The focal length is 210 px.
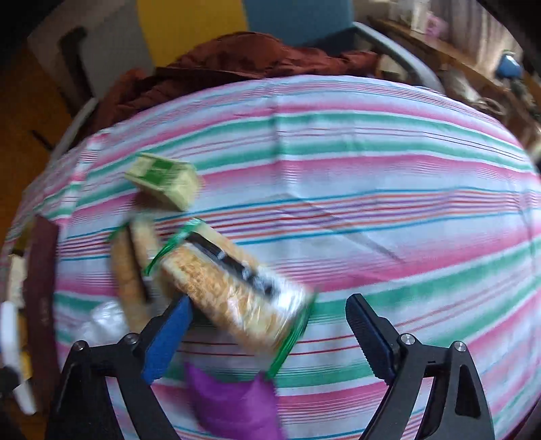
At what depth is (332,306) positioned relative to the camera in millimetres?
123

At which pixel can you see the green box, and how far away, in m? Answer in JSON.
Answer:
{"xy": [162, 179], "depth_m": 0.143}

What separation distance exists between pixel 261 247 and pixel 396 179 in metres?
0.125

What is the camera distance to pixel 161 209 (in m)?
0.168

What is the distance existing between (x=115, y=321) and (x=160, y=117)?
0.258 m

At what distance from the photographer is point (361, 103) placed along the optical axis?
0.186 m

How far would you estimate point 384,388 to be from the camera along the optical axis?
9.4 cm

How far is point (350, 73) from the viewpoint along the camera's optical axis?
0.278m

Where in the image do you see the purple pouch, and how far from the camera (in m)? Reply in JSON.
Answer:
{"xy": [233, 403], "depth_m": 0.079}

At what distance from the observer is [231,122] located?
195mm

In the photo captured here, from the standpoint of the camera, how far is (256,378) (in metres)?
0.090

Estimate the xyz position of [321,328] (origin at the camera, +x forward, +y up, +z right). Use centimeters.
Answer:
(11.8, -5.7, 3.2)

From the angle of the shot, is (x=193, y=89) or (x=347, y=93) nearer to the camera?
(x=347, y=93)

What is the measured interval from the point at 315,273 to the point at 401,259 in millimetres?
64

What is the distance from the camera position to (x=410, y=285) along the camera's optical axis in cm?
11.8

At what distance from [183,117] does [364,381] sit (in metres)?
0.320

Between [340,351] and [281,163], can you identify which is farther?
[281,163]

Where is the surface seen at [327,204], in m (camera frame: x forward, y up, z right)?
(0.148, 0.024, 0.042)

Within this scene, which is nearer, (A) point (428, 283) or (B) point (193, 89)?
(A) point (428, 283)
